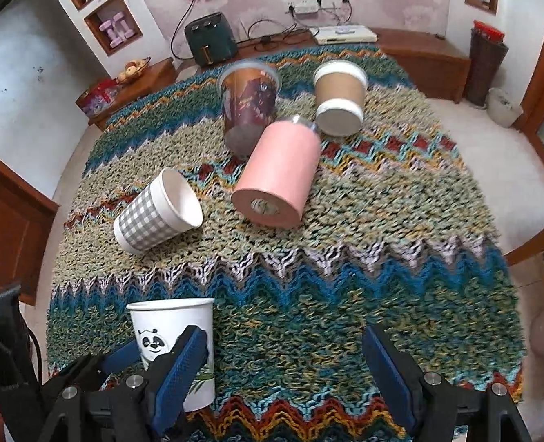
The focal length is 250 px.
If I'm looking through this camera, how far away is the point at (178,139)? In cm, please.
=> 37.2
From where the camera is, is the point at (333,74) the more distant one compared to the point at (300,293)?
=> yes
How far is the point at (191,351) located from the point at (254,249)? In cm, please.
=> 15.7
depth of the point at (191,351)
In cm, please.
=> 9.3
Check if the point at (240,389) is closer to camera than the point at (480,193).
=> yes
